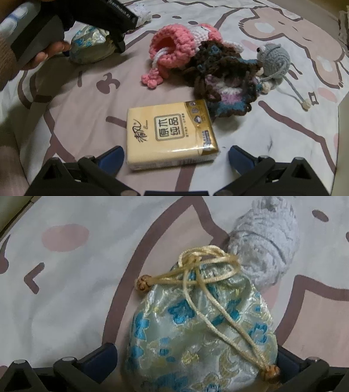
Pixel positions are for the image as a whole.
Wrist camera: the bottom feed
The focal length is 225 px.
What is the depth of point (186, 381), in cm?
11.3
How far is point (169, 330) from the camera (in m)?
0.12
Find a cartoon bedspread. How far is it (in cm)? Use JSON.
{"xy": [87, 200], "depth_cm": 18.0}
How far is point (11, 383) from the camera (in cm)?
6.5
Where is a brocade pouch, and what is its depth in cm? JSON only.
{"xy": [201, 339], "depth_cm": 11.6}
